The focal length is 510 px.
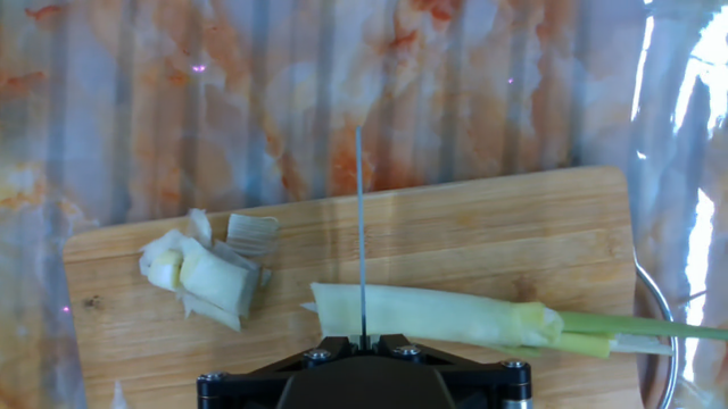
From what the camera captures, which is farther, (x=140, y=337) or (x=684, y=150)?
(x=684, y=150)

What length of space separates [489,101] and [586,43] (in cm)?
7.0

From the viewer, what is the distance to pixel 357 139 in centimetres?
31.4

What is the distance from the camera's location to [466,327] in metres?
0.290

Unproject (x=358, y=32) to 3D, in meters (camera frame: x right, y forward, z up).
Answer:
(-0.006, 0.316, 0.110)

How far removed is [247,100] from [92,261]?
0.131 m

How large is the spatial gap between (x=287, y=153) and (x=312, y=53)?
6.3 cm

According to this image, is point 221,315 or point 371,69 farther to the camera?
point 371,69

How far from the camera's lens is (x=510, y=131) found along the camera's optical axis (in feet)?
1.058

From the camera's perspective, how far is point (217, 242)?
0.980ft

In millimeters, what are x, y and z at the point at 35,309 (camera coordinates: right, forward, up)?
(-204, 316, -60)

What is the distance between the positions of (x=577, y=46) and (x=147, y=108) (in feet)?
0.878

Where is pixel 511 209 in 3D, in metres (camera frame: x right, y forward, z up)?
(0.086, 0.308, 0.001)

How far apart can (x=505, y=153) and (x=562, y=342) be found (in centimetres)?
11.8

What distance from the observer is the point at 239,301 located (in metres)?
0.290

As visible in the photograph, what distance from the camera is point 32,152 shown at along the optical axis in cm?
31.1

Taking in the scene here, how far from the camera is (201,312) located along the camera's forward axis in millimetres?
299

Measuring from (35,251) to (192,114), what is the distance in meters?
0.128

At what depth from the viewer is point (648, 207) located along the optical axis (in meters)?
0.328

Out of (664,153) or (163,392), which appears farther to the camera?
(664,153)

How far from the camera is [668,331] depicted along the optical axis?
0.316 m
